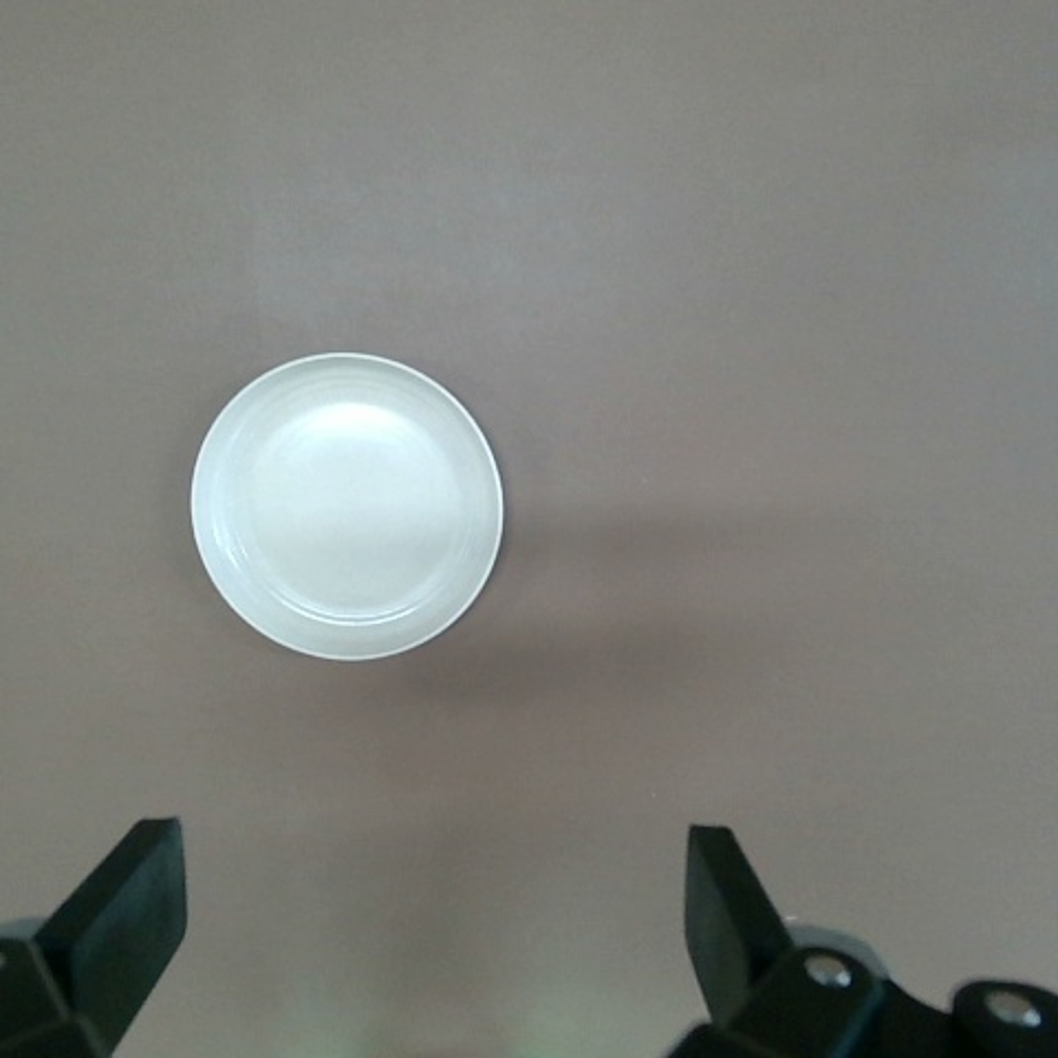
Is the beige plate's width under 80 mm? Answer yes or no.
no

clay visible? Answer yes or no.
no

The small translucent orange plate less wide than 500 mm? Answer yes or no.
The camera can't see the small translucent orange plate from here.

